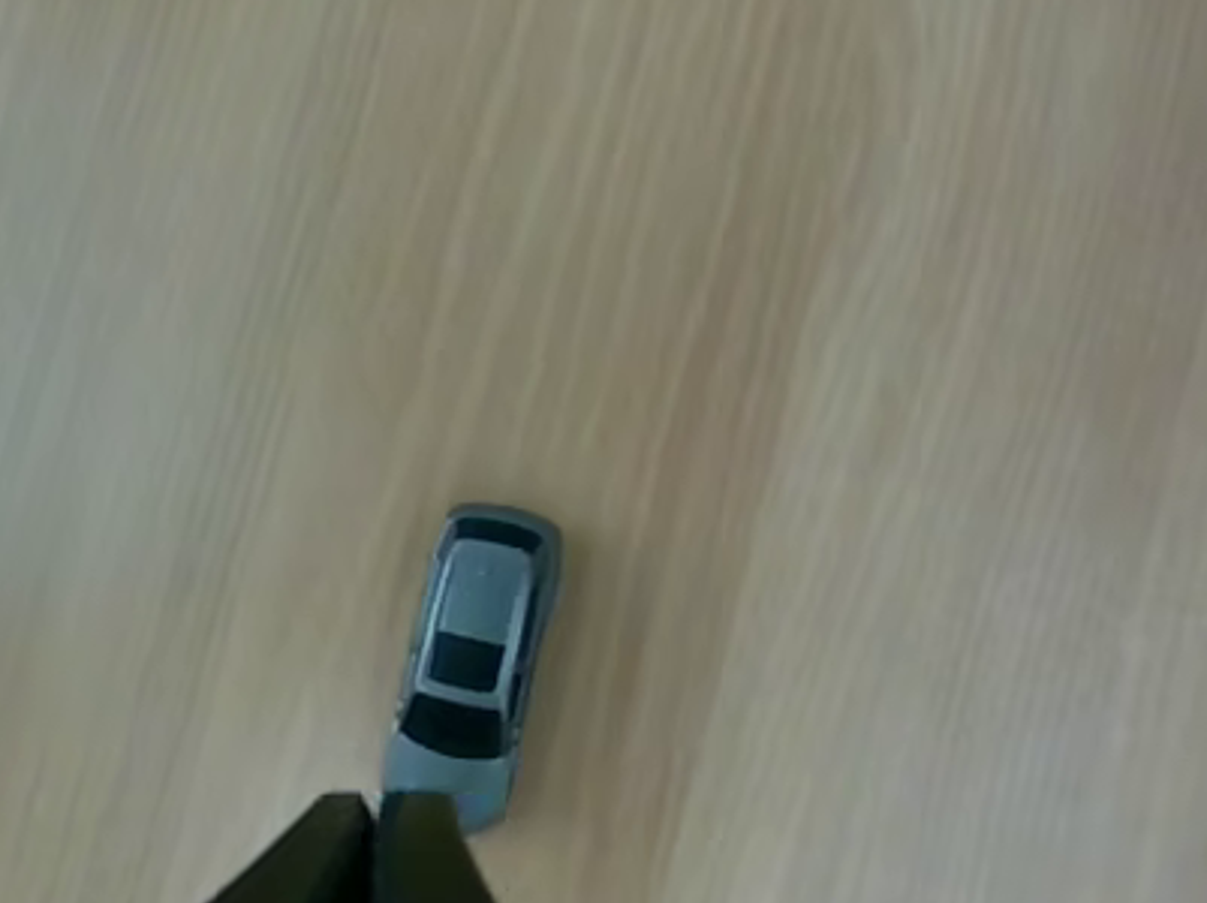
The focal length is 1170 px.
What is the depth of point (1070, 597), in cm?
25.1
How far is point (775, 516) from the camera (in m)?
0.253
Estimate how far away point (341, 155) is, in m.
0.255
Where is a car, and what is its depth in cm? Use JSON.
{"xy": [489, 603], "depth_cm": 23.3}
